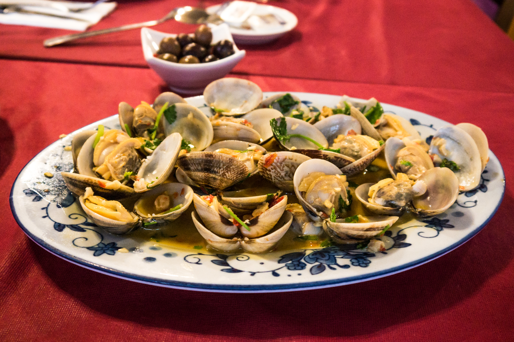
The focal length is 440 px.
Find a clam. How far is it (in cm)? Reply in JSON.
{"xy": [245, 242], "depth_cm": 24.7}
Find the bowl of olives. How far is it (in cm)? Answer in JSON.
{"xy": [191, 56], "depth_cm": 39.5}
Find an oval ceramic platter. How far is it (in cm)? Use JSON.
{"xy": [240, 269], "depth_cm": 23.1}
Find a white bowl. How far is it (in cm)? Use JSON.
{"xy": [185, 71], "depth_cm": 38.8}
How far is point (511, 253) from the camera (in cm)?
26.6
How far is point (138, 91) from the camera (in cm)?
42.3
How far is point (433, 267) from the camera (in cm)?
25.4
